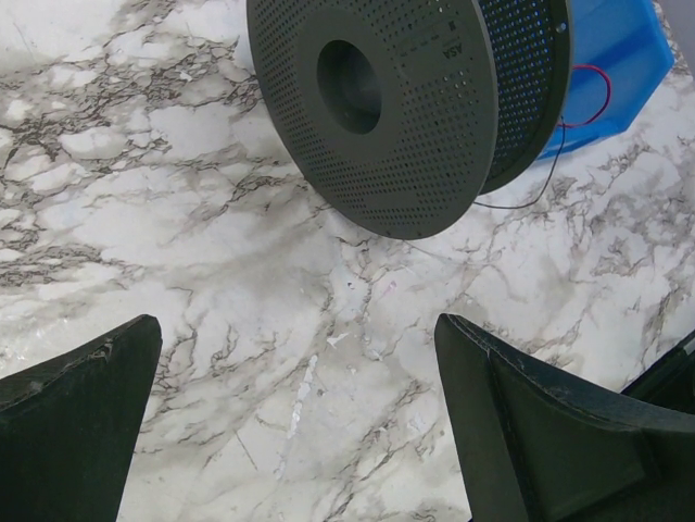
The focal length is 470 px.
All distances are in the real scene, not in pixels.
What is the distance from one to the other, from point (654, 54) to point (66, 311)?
49.8 centimetres

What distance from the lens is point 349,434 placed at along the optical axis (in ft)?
1.123

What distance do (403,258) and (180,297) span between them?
17.9 cm

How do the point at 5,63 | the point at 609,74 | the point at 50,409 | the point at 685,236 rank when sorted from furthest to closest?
the point at 685,236, the point at 609,74, the point at 5,63, the point at 50,409

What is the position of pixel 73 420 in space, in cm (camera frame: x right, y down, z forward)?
(-5.6, 3.2, 9.2)

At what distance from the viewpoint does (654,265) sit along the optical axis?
1.743 feet

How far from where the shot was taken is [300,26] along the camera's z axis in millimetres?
276

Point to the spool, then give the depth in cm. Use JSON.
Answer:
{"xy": [422, 141], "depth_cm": 25.0}

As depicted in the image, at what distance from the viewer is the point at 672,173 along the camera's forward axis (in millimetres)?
579

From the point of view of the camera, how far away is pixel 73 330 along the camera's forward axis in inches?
10.96

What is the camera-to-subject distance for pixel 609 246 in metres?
0.506

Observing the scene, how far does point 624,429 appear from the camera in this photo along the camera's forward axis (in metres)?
0.063

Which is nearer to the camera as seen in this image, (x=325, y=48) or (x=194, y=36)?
(x=325, y=48)

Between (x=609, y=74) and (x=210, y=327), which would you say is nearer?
(x=210, y=327)

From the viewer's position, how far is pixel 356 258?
373 mm

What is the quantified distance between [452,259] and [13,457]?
0.372m

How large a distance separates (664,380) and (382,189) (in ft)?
1.316

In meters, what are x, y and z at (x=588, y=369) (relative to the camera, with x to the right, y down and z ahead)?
(0.230, 0.103, 0.459)
